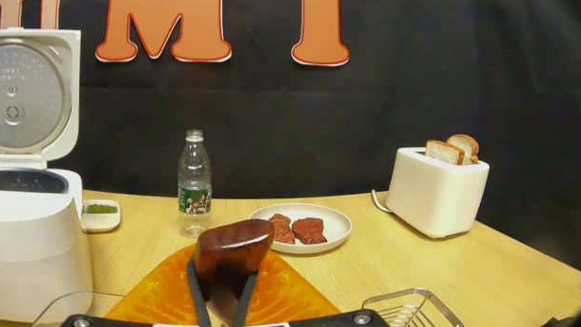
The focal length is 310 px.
<question>Range to the surface at (x=386, y=49)?
(A) 72.8 centimeters
(B) 16.9 centimeters
(C) 35.1 centimeters
(D) 8.1 centimeters</question>
<answer>A</answer>
<question>Does the surface at (x=256, y=242) fall at a range of less than 30 centimeters from the camera?
(A) Yes
(B) No</question>
<answer>A</answer>
<question>Which one is more in the foreground, the surface at (x=135, y=124) or the surface at (x=213, y=276)?
(A) the surface at (x=213, y=276)
(B) the surface at (x=135, y=124)</question>
<answer>A</answer>
<question>What's nearer the camera in this picture, the surface at (x=433, y=268) or the surface at (x=130, y=97)?
(A) the surface at (x=130, y=97)
(B) the surface at (x=433, y=268)</question>
<answer>B</answer>
